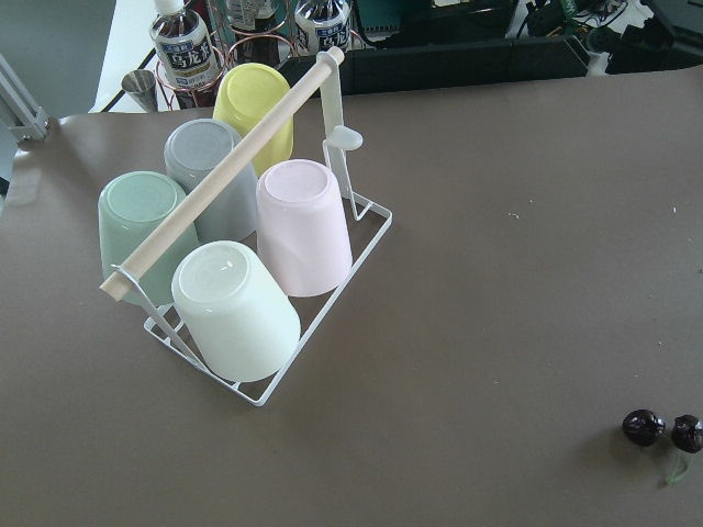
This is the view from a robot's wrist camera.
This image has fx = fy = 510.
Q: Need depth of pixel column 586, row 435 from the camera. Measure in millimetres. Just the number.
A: 421
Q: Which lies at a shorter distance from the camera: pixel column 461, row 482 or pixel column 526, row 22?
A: pixel column 461, row 482
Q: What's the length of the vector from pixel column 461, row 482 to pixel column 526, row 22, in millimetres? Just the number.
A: 684
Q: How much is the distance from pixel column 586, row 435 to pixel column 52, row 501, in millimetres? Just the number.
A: 434
